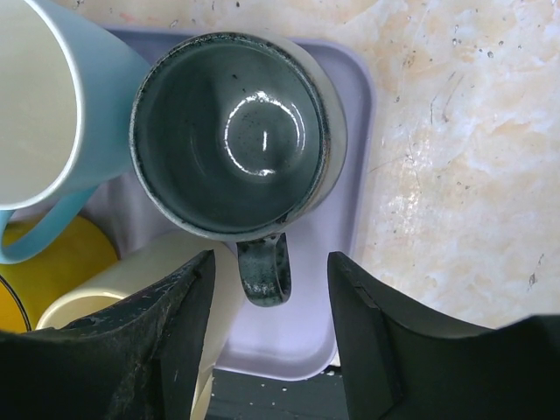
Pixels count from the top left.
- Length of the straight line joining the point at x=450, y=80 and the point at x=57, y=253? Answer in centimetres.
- 24.7 cm
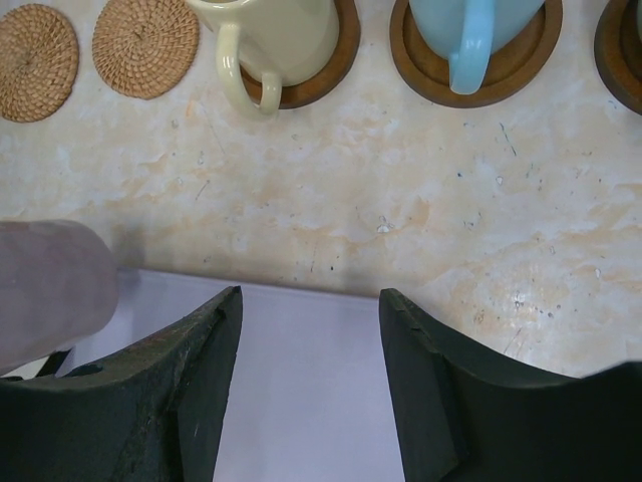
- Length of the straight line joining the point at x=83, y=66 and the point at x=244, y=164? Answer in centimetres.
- 18.0 cm
